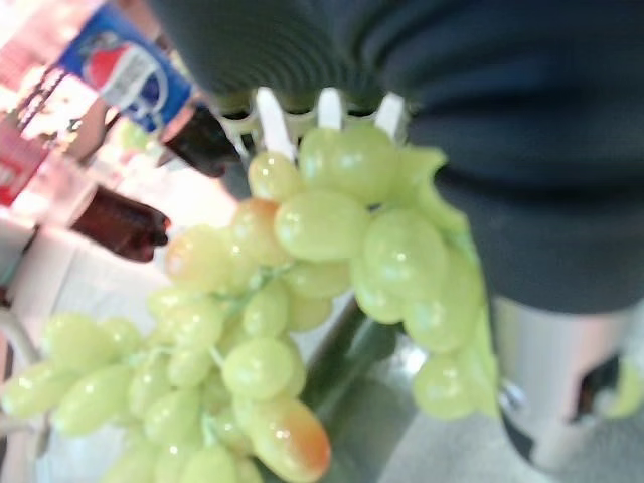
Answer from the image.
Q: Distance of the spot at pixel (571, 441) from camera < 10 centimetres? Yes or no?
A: Yes.
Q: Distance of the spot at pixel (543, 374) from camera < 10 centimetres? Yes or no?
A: Yes.
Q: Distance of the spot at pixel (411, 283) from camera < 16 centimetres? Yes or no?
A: Yes.
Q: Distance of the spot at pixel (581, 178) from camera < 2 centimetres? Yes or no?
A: No.
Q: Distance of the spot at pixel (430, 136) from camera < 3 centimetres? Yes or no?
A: No.
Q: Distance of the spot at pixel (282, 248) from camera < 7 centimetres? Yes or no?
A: No.
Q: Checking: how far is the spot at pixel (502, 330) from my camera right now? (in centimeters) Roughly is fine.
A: Approx. 7 centimetres.
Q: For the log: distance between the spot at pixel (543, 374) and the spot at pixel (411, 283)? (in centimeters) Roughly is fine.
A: Approx. 4 centimetres.
